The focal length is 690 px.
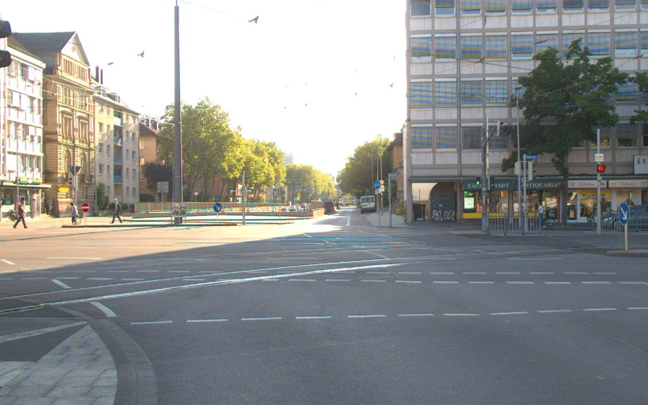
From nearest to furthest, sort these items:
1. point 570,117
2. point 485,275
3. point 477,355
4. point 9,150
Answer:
point 477,355 → point 485,275 → point 570,117 → point 9,150

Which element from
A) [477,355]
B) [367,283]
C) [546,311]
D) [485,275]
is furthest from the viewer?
[485,275]

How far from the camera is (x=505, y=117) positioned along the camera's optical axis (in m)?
48.7

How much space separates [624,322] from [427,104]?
41517mm

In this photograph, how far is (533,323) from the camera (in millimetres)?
8754

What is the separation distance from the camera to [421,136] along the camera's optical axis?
162ft

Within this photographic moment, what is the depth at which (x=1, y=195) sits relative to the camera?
69.1 m

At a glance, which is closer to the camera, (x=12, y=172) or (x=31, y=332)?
(x=31, y=332)

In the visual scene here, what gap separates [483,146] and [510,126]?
462 centimetres

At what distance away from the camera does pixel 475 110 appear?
48.9m

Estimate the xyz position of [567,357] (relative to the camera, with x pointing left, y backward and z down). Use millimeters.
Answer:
(-2432, -6815, 1480)

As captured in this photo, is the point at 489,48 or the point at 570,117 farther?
the point at 489,48

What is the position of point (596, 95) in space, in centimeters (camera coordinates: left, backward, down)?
(-1632, -4046, -610)

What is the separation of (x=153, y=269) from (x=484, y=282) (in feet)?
25.8

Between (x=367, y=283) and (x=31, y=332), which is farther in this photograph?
(x=367, y=283)

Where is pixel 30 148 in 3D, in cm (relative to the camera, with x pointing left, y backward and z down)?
(3111, -7504, -546)

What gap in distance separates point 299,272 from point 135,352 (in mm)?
7949

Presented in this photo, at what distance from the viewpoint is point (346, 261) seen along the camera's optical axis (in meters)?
17.7

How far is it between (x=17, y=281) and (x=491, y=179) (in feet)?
124

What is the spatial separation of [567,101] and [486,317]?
40.5 m

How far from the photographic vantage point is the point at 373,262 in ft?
55.9

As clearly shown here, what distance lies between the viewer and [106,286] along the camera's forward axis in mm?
13027

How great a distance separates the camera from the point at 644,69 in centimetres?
4740
